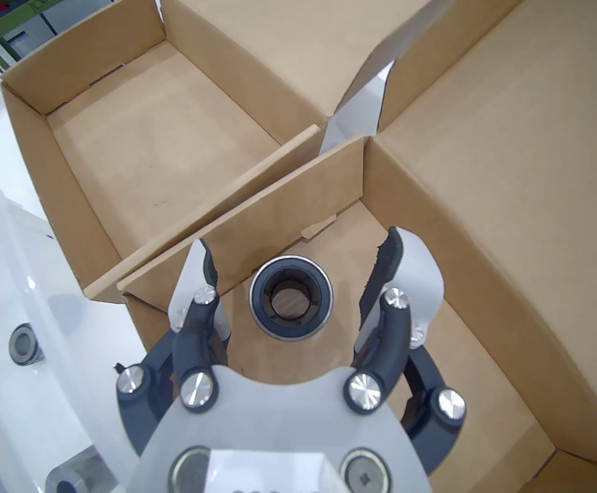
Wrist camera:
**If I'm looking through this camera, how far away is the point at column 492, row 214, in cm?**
12.9 cm

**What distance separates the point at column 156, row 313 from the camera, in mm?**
166 mm

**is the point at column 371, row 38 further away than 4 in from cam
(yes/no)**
Yes

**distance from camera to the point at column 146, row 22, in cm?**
27.2 cm

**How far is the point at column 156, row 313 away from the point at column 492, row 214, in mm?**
240 mm

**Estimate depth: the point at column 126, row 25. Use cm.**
26.1 cm

